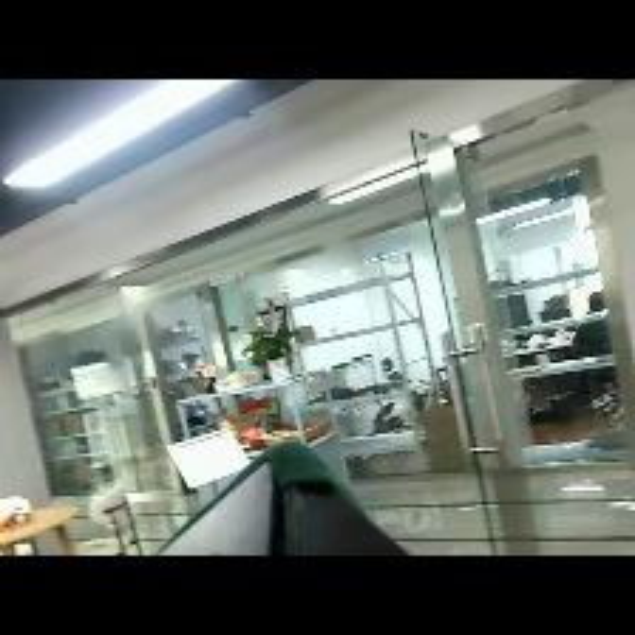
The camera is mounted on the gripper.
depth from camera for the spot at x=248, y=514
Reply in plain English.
Somewhere near 0.152 m.
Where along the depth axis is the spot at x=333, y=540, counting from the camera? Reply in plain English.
The depth is 0.137 m.
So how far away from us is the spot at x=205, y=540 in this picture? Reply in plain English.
That's 0.137 m.
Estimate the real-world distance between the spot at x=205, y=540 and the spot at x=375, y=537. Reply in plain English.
They're about 0.036 m apart.
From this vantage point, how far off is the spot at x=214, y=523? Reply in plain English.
The depth is 0.147 m.
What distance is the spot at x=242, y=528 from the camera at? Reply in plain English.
0.144 m from the camera.
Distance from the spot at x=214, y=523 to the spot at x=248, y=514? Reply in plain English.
The distance is about 0.009 m.
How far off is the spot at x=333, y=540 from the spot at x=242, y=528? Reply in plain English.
Estimated: 0.021 m.
